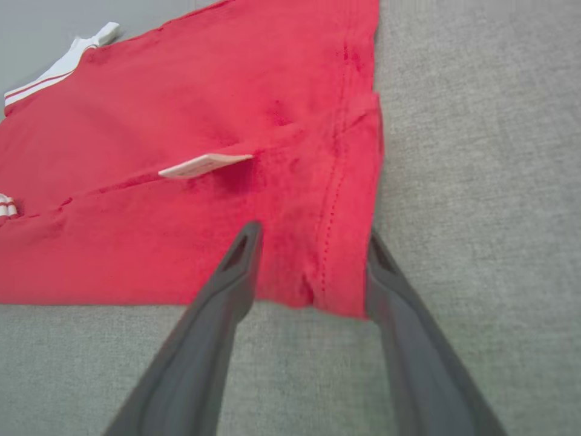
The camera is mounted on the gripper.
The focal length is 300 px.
camera range to point <54, 16>: 0.696 m.
distance camera to point <484, 290>: 0.095 m.
farther target (point <160, 137>, point <512, 182>): Point <160, 137>.
point <466, 25> camera range: 0.136 m.
point <123, 338> camera distance: 0.152 m.
distance camera to point <217, 237>: 0.146 m.
